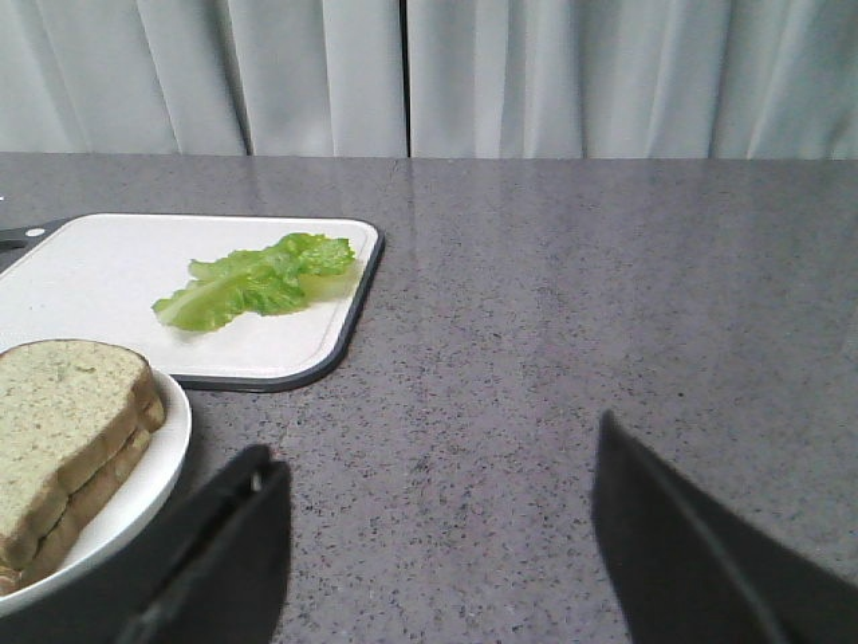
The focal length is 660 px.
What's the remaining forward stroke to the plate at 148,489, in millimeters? 192 millimeters.
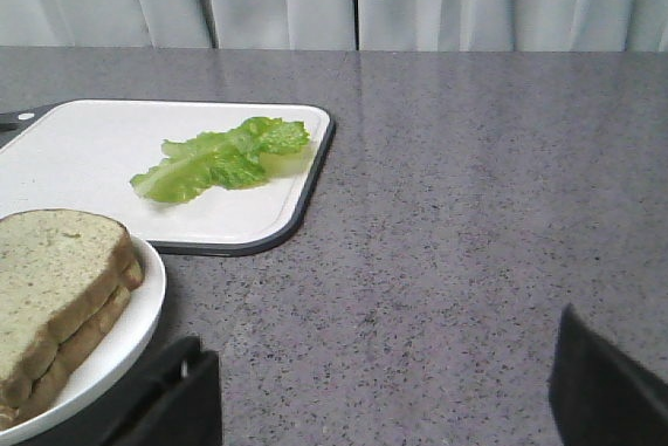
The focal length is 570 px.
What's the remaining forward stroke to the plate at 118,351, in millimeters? 190 millimeters.
